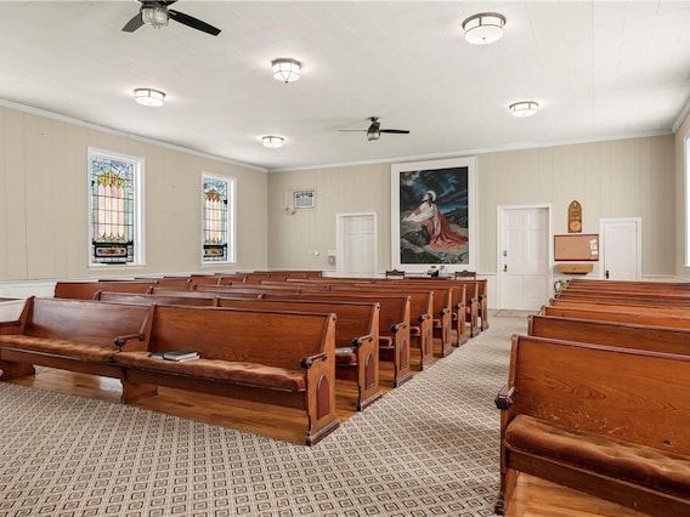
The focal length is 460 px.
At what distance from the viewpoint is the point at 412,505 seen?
2.23 meters

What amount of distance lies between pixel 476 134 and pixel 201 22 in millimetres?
6037

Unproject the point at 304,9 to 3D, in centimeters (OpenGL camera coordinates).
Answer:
(-38, 232, -427)

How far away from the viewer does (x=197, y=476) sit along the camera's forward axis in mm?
2553

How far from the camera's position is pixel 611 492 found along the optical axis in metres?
1.76

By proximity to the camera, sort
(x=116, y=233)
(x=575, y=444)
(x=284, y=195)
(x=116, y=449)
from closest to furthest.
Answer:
(x=575, y=444) → (x=116, y=449) → (x=116, y=233) → (x=284, y=195)

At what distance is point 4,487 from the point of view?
8.12 feet

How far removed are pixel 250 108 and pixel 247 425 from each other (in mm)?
5337

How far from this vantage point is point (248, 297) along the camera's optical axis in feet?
16.7

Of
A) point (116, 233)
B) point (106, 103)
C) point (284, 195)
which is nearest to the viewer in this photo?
point (106, 103)

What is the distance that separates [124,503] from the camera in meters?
2.29

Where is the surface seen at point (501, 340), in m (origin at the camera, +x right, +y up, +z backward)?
(2.19, -1.15, -6.34)

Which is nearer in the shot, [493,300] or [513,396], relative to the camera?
[513,396]

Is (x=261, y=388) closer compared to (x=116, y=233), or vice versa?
(x=261, y=388)

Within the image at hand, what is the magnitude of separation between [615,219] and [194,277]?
26.3ft

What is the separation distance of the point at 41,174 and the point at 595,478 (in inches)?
325

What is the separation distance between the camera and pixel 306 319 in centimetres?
334

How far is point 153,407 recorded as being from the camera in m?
3.74

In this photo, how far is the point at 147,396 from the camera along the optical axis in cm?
399

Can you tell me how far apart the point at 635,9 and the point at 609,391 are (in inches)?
157

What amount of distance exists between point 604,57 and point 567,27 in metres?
1.05

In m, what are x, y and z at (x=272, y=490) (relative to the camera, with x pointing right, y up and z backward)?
(-0.37, -1.21, -2.39)
